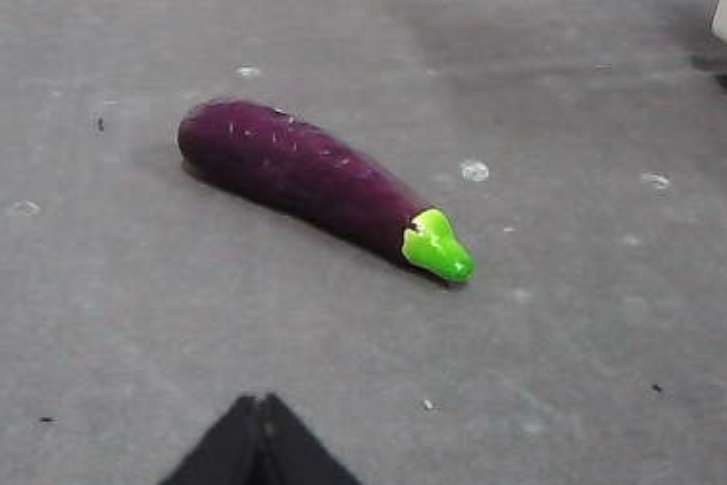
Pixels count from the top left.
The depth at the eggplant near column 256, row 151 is 42 cm.
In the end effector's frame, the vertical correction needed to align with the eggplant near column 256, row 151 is 3 cm down.
